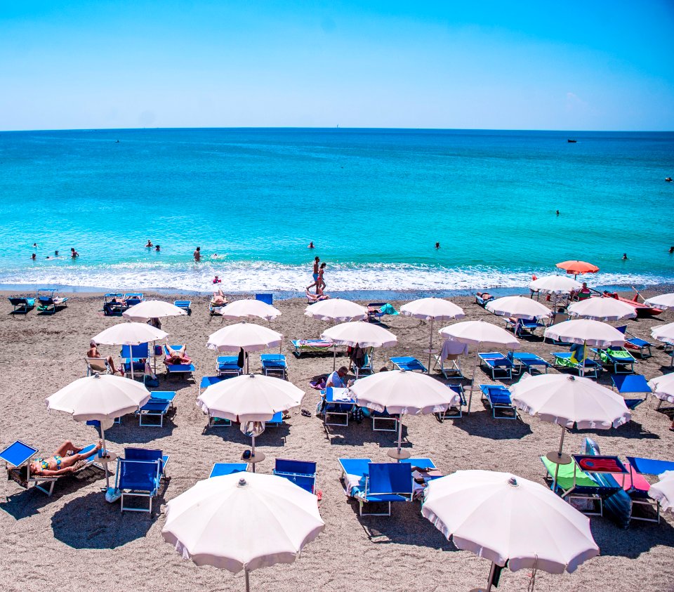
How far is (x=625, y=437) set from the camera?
1054 cm

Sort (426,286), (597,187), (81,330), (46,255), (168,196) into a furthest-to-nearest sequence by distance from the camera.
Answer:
1. (597,187)
2. (168,196)
3. (46,255)
4. (426,286)
5. (81,330)

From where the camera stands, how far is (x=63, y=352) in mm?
14430

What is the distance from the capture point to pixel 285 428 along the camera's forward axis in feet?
34.7

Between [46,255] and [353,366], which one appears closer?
[353,366]

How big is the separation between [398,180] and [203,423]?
59.6 metres

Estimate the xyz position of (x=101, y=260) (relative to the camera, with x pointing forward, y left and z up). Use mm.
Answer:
(28297, 12522, 1866)

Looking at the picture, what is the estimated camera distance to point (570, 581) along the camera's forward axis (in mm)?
6797

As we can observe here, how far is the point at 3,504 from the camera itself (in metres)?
7.97

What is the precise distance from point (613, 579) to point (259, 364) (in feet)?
30.2

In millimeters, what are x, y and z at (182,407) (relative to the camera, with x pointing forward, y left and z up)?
(11305, 3273, -2371)

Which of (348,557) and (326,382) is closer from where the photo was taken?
(348,557)

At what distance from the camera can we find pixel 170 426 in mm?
10500

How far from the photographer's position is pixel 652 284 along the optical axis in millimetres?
26266

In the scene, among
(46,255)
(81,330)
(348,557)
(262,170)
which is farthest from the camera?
(262,170)

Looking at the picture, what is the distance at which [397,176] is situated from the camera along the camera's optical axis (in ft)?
235

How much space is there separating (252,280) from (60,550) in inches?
727

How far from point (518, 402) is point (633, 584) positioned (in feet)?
9.31

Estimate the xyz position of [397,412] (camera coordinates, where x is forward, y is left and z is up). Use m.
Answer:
(8.38, -0.94, -1.83)

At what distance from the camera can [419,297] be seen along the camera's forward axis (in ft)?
73.7

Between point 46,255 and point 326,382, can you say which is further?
point 46,255

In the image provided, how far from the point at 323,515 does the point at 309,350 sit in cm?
697

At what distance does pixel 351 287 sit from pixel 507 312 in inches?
458
